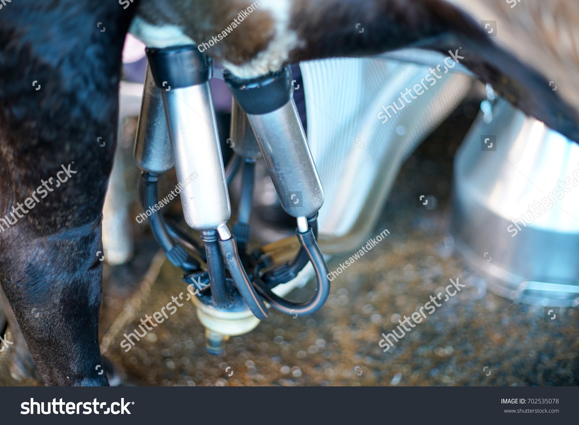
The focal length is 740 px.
The real-world distance between the curved black tube at (159, 223) and the black top of teat cup at (261, 91) is approximately 22.2 cm.
The length of the black top of teat cup at (261, 91) is about 5.3 cm.
The width across the curved black tube at (159, 223) works out to 1.6 cm.
The camera is separated from the curved black tube at (159, 223) by 78.0 cm.
